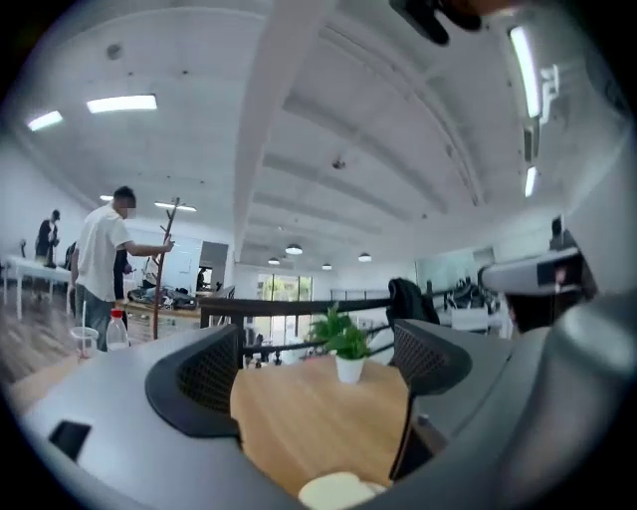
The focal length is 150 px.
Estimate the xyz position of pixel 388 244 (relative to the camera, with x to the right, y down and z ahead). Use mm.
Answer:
(3612, -446, 7241)

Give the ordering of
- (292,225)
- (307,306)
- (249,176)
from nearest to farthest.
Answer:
(307,306)
(249,176)
(292,225)

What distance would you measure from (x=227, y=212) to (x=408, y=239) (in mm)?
7922

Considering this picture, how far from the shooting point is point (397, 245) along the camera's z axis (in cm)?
694.9

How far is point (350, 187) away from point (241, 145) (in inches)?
141.67

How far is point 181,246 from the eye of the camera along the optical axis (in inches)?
163.98

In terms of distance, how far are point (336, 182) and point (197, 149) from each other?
3519 mm

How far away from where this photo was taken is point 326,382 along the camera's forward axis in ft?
1.466

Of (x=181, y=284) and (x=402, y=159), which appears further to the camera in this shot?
(x=181, y=284)

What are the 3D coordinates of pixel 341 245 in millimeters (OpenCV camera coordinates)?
(1334, -430, 8251)

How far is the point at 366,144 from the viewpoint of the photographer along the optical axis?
2.498m

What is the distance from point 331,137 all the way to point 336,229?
4.505 metres

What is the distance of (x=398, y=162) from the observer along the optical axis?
2931mm

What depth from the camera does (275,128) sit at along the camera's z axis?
2.301 metres

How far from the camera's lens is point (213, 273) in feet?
16.894

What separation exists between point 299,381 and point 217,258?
6.103 meters

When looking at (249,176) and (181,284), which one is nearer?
(249,176)

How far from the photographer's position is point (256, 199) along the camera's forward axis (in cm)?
446.5

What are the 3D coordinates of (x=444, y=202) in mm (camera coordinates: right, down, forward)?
(4414, -1767, 4189)

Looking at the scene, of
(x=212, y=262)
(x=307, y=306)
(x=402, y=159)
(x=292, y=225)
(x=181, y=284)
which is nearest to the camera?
(x=307, y=306)

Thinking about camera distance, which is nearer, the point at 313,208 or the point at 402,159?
the point at 402,159

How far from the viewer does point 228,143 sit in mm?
2441

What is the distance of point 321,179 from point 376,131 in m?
1.829
